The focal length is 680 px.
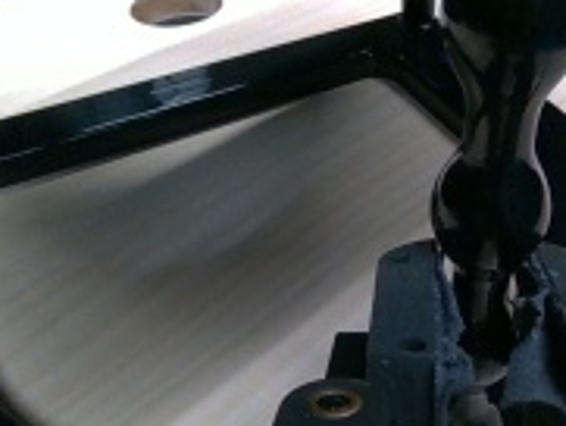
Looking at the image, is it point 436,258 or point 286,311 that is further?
point 286,311

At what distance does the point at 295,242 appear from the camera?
247mm

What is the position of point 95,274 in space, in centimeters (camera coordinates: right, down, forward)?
(-6.2, 2.1, 24.6)

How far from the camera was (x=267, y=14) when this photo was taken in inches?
15.28

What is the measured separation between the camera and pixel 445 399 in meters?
0.080

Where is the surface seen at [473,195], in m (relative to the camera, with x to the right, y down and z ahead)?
(0.025, -0.002, 0.088)

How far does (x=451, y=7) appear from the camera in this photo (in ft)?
0.255

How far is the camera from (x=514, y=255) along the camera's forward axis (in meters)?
0.091

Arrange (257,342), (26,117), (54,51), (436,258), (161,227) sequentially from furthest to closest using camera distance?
1. (54,51)
2. (26,117)
3. (161,227)
4. (257,342)
5. (436,258)

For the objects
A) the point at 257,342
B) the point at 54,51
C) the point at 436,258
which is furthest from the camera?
the point at 54,51

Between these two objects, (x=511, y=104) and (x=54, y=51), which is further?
(x=54, y=51)

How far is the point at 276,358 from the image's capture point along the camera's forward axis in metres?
0.209

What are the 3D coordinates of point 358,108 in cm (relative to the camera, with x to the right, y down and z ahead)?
(3.5, -4.7, 30.7)

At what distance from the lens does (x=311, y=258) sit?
9.43 inches

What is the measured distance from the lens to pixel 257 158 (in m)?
0.286

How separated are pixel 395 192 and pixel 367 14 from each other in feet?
0.510

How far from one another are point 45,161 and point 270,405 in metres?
0.150

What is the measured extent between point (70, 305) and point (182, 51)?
0.551ft

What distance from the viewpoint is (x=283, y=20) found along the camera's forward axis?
1.248 feet

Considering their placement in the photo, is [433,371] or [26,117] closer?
[433,371]

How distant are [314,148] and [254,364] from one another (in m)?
0.110

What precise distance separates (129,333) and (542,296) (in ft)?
0.525
